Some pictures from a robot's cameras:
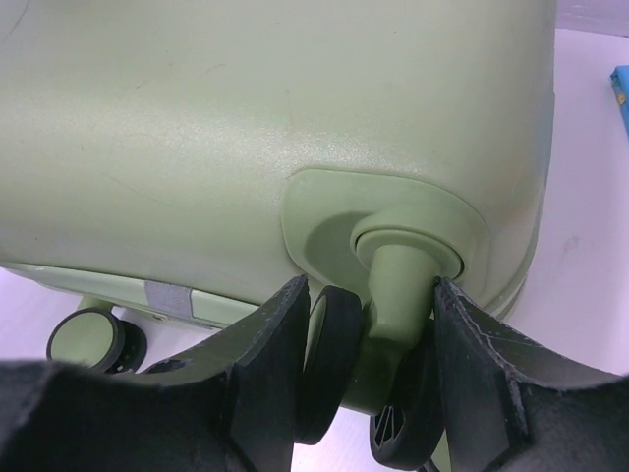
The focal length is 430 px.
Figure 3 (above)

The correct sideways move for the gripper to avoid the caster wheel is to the right.
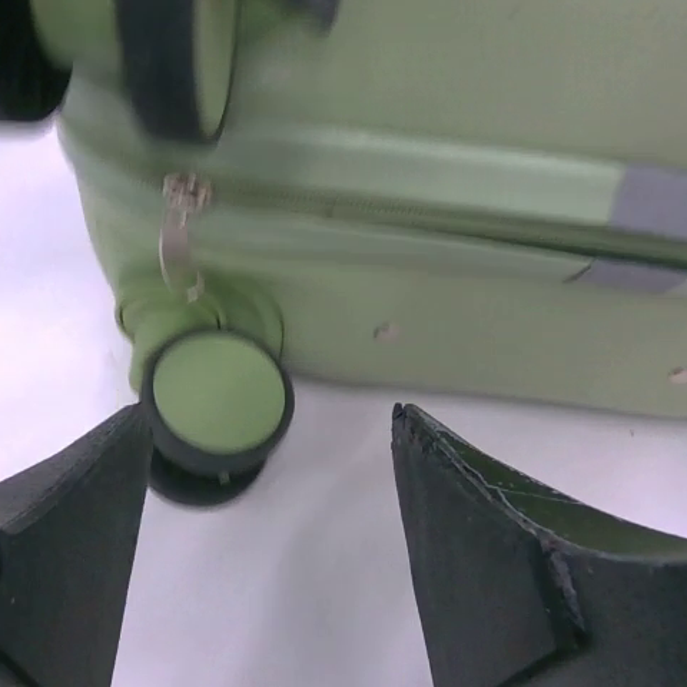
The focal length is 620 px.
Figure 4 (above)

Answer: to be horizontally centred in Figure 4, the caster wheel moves right.
